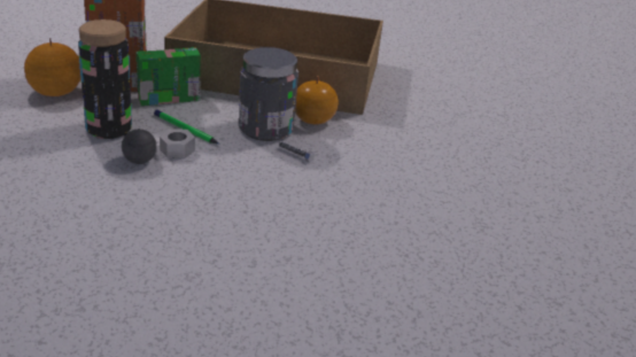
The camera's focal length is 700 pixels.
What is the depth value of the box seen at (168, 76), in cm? Approx. 95.9 centimetres
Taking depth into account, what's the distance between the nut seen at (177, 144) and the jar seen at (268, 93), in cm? Approx. 13.0 centimetres
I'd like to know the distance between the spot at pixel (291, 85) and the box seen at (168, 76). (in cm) Approx. 19.2 centimetres
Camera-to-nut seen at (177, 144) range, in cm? Approx. 84.8 centimetres
